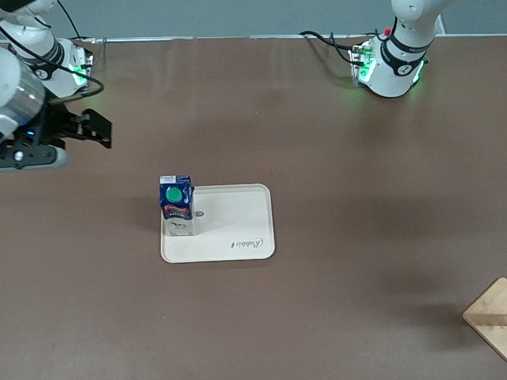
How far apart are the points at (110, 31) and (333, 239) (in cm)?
200.3
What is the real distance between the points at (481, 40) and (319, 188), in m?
0.789
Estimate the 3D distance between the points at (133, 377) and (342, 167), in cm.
80.6
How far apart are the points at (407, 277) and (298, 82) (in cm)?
67.4
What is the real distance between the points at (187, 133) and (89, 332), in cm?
62.7
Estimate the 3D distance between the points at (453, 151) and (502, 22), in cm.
182.9
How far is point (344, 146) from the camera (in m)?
1.207
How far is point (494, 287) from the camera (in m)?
1.053
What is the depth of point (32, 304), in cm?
106.4
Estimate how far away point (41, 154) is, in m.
0.531
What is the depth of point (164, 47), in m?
1.341
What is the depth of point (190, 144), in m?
1.220
